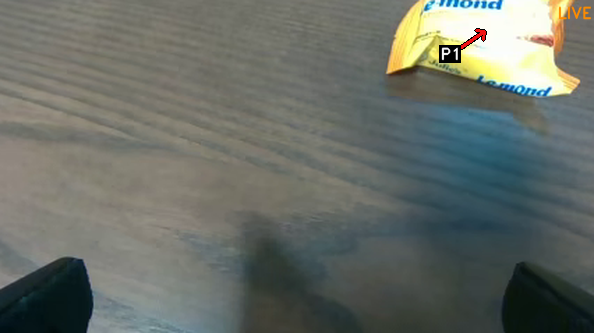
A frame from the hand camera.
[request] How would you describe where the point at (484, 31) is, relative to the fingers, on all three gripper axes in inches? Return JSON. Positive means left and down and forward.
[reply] {"left_in": -3.2, "down_in": -0.9, "forward_in": 4.6}
